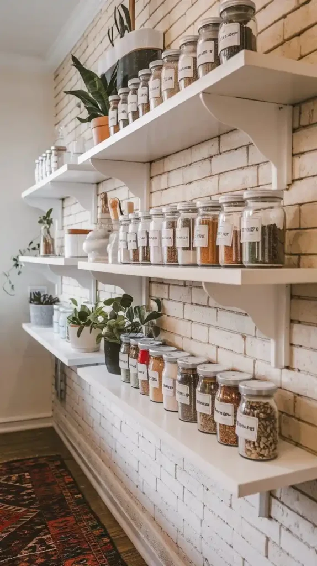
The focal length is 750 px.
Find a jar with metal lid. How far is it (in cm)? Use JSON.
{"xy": [258, 420], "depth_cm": 106.5}
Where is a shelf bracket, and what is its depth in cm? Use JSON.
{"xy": [259, 130], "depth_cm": 110.0}
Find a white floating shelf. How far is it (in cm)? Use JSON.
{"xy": [62, 347], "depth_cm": 190.9}
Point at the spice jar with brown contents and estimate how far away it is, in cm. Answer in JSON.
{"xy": [228, 405], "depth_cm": 111.8}
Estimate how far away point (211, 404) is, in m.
1.171
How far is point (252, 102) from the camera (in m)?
1.089
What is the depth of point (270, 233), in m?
1.042
